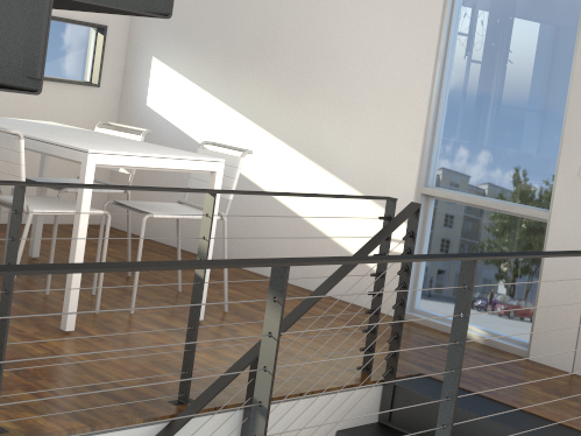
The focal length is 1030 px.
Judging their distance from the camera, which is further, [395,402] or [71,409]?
[395,402]

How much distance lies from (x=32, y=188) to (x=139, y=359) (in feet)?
9.98

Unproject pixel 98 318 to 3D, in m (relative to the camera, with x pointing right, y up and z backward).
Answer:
(-0.81, -0.42, -4.46)

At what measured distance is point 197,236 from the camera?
641 cm

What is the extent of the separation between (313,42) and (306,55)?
0.28 feet

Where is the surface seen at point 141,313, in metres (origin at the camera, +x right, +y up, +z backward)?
(-0.66, -0.42, -4.67)

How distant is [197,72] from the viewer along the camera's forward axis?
6.44 m

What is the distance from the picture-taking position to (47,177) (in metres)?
5.41

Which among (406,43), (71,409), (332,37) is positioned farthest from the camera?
(332,37)

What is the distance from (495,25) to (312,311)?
5.50 ft

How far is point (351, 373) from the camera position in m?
4.10

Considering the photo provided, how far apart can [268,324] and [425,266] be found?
3177mm

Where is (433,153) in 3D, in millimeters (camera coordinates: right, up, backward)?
(730, 329, -5216)

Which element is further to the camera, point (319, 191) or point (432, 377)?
point (319, 191)

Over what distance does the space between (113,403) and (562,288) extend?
2.20 m

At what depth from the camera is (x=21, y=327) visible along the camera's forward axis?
4.16 meters

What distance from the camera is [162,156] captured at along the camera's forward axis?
4312 mm

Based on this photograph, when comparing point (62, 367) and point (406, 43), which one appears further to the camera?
point (406, 43)

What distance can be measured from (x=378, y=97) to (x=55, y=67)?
240cm

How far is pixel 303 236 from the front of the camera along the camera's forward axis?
18.9ft

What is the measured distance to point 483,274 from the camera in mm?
5033

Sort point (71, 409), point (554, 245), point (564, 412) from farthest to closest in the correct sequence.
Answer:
point (554, 245), point (564, 412), point (71, 409)

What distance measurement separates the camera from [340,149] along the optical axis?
5.58 meters
